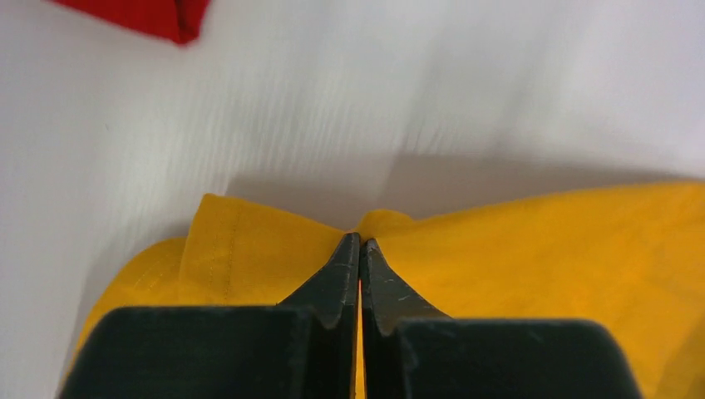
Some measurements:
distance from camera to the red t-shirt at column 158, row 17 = 0.15 meters
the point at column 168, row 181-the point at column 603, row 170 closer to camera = The point at column 168, row 181
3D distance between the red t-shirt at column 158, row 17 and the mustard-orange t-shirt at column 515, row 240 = 0.22 meters
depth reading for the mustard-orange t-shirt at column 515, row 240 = 0.22 meters
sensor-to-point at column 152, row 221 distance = 0.19 meters
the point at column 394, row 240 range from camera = 0.19 meters
